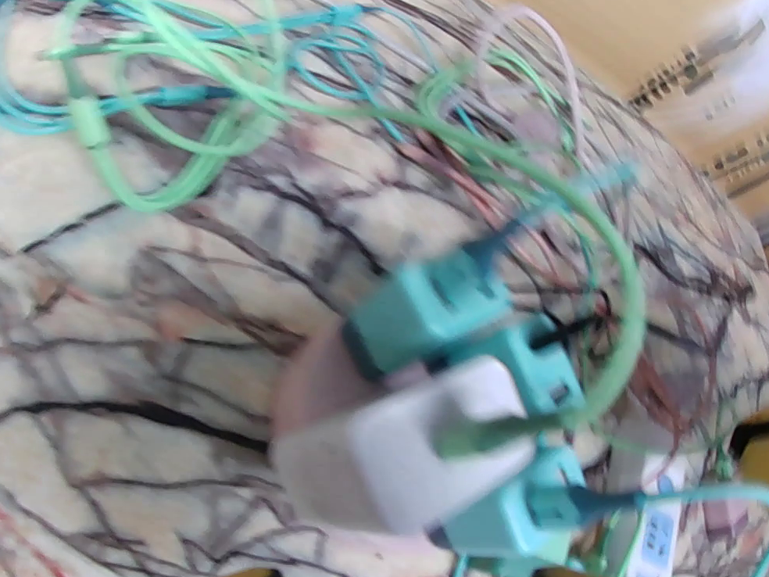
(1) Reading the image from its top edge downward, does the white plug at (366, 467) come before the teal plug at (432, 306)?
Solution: no
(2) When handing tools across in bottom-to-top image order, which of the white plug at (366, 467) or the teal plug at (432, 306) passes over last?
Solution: the teal plug
